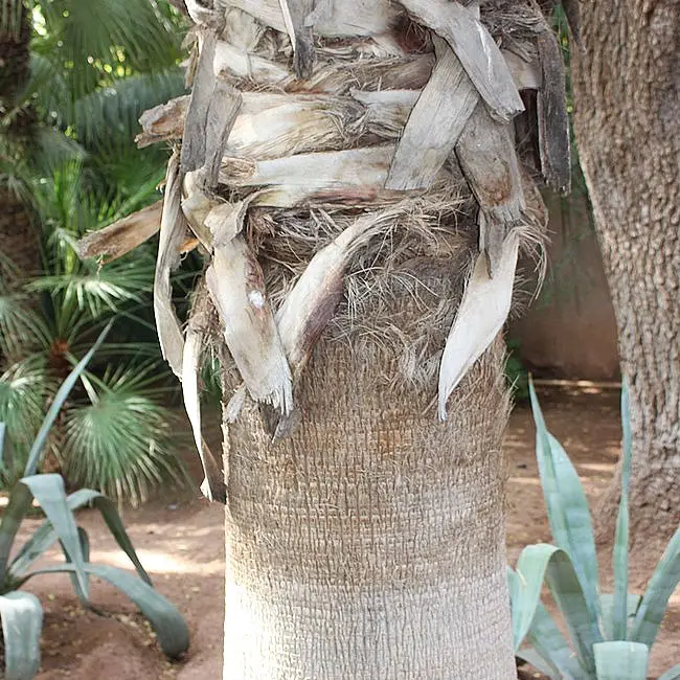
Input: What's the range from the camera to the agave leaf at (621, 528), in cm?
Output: 350.8 cm
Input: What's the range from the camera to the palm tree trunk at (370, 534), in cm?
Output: 246.7 cm
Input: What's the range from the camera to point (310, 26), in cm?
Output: 234.6 cm
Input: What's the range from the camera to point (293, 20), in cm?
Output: 233.6 cm
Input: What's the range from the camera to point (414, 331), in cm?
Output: 246.7 cm
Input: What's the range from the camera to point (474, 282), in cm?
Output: 246.1 cm
